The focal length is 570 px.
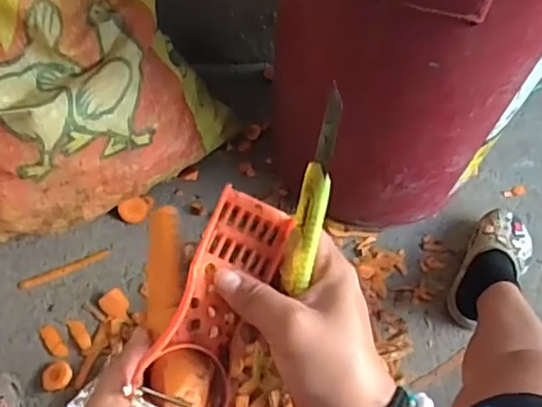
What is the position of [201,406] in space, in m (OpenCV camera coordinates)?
(-0.036, 0.104, 0.292)

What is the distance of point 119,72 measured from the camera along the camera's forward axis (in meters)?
0.823

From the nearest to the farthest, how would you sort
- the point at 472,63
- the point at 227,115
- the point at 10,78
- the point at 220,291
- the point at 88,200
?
the point at 220,291 < the point at 472,63 < the point at 10,78 < the point at 88,200 < the point at 227,115

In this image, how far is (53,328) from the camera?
2.891ft

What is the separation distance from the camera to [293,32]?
31.21 inches

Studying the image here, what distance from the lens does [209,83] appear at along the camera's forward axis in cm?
119.5

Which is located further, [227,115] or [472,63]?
[227,115]

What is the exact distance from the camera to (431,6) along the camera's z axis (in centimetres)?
56.9

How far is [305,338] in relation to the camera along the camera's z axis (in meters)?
0.273

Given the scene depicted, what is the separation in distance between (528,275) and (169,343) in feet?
2.816

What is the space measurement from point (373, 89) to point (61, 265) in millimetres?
583

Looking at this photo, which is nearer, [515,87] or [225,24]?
[515,87]

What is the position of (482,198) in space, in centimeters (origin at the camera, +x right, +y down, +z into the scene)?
(39.4, -1.0, 107.6)

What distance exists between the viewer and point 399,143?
2.654 feet

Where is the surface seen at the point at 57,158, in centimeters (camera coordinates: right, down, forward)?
(-30.8, -6.5, 80.3)

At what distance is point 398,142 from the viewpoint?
31.79 inches

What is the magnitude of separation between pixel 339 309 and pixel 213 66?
1.005 meters

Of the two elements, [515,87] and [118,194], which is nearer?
[515,87]

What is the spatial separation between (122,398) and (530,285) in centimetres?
88.2

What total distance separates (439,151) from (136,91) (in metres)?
0.452

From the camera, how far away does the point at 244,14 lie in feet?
3.681

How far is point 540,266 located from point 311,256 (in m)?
0.846

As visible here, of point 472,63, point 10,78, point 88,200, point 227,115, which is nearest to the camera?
point 472,63
